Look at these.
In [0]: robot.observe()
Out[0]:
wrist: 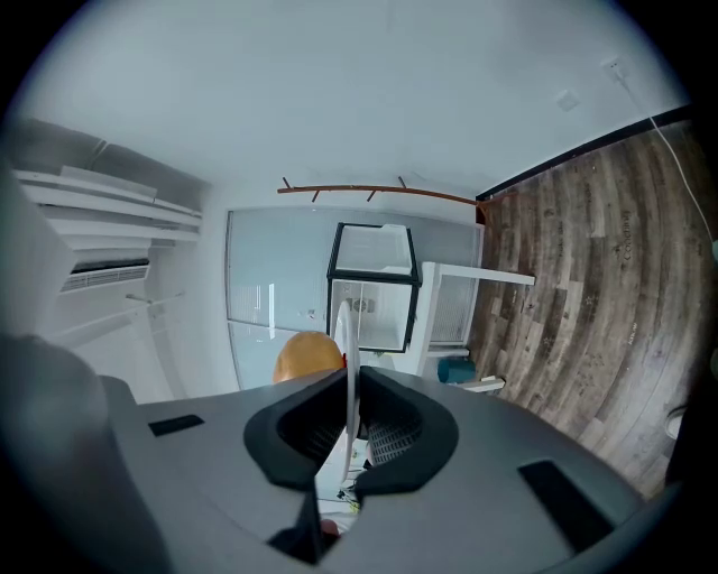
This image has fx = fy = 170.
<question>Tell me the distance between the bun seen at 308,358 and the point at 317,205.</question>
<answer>approximately 1.37 m</answer>
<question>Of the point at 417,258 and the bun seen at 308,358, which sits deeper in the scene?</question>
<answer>the point at 417,258</answer>
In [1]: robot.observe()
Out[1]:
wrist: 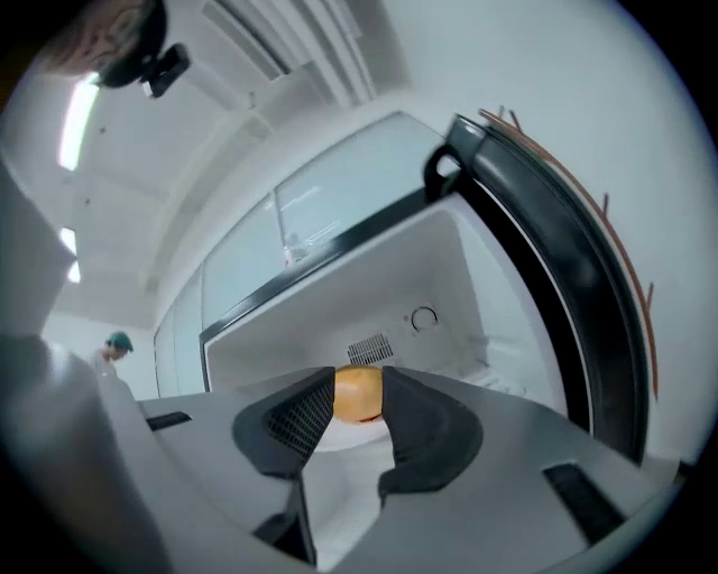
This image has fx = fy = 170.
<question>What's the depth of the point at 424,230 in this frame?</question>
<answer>approximately 0.13 m</answer>
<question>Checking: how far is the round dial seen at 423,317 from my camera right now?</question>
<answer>approximately 0.28 m</answer>
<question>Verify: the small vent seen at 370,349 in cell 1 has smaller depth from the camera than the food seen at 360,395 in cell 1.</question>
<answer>no</answer>
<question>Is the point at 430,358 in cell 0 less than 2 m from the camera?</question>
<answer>yes</answer>
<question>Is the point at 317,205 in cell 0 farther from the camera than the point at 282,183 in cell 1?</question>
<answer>yes</answer>
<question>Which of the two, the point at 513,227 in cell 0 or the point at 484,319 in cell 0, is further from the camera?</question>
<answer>the point at 484,319 in cell 0</answer>
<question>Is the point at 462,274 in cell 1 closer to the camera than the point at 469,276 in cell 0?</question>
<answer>yes</answer>
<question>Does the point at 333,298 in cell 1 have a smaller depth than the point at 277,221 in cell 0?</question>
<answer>yes</answer>
